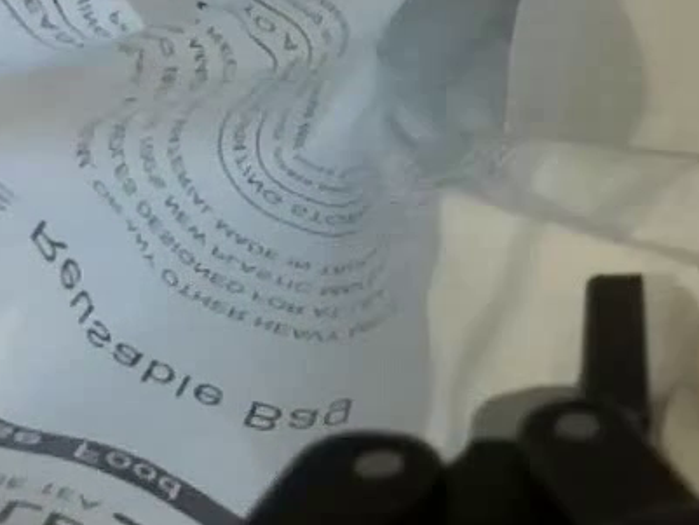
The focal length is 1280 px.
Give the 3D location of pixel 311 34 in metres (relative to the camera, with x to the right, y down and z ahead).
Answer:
(-0.009, -0.054, 0.310)

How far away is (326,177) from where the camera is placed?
1.017 ft

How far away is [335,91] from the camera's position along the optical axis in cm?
32.8

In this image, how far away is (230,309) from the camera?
0.260 metres

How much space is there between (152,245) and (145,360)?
31mm

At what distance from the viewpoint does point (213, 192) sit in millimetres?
286

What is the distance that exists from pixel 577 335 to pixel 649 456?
74mm

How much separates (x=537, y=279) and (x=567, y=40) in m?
0.091

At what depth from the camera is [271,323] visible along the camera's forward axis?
259mm

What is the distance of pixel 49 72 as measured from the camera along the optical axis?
22.8cm

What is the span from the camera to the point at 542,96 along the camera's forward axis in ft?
0.937

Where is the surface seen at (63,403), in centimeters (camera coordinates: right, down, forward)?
(-4.3, 2.2, 21.6)

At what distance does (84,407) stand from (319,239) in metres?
0.082

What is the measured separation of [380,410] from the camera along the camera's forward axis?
228 millimetres

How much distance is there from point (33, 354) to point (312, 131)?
120 mm

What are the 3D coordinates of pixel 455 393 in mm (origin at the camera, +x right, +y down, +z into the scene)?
(18, 22, 215)

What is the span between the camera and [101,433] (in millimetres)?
213
